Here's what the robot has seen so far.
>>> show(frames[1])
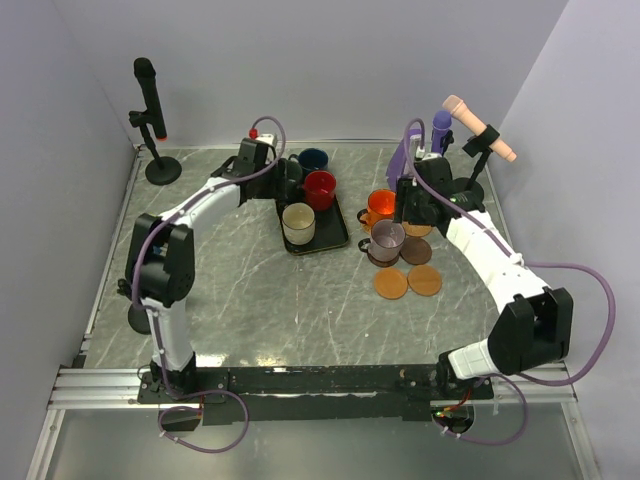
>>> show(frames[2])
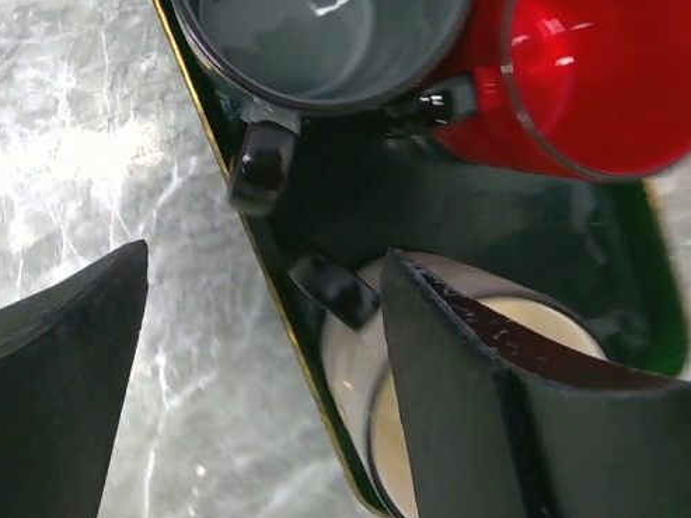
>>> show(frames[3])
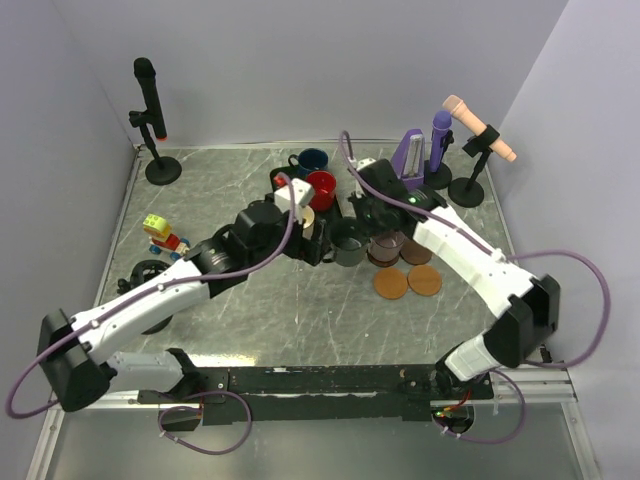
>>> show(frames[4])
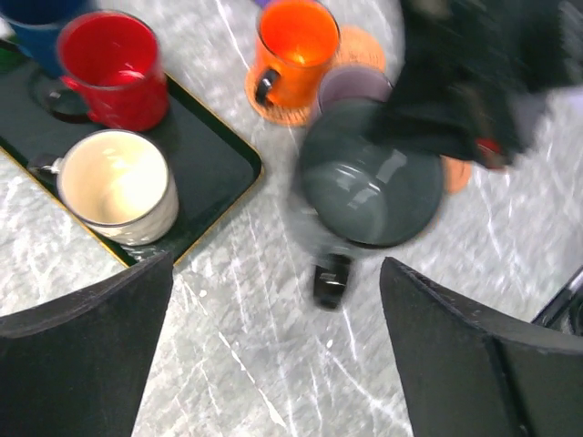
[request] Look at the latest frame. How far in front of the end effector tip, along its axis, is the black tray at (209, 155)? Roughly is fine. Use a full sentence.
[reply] The black tray at (209, 155) lies ahead of the gripper tips, along the gripper axis, by 9 inches.
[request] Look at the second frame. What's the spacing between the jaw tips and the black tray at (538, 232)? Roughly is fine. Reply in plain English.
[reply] Straight-line range from the fingertips to the black tray at (538, 232): 7 inches.
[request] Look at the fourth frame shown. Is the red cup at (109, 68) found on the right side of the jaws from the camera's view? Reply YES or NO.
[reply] NO
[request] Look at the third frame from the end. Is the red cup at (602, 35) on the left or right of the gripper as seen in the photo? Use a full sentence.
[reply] Measured against the claw, the red cup at (602, 35) lies right.
